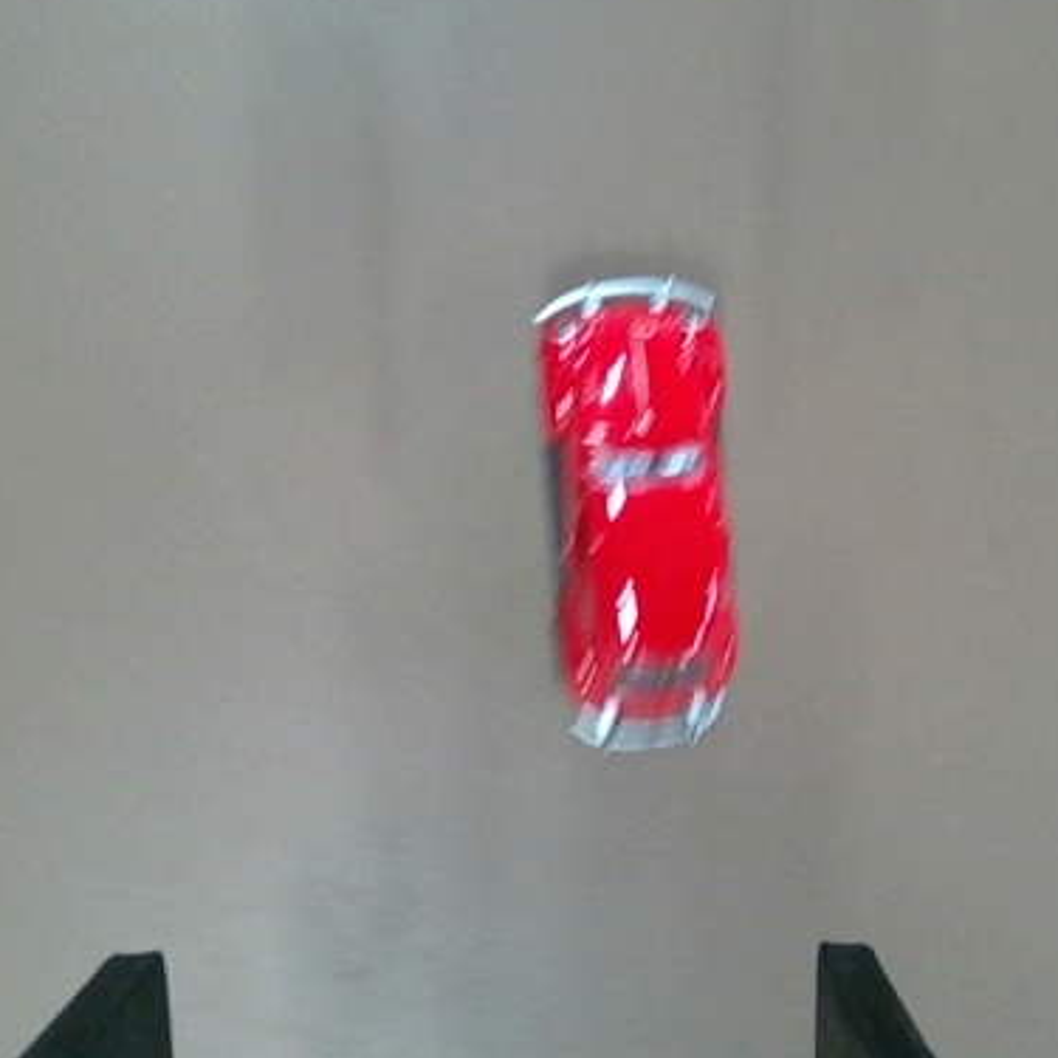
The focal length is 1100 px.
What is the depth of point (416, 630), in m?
0.291
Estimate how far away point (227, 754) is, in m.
0.292
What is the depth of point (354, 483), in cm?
28.2
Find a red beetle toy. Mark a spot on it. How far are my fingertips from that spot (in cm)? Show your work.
Where the fingertips would meet: pixel (498, 970), depth ≈ 16.4 cm
Red beetle toy: pixel (630, 345), depth ≈ 26.7 cm
Ahead = object depth − fingertip depth = 26.7 − 16.4 = 10.3 cm
Right of the fingertips ≈ 2.6 cm
Down from the fingertips ≈ -11.4 cm
Straight-line distance = √(ahead² + right² + down²) = √(10.3² + 2.6² + (-11.4)²) = 15.6 cm
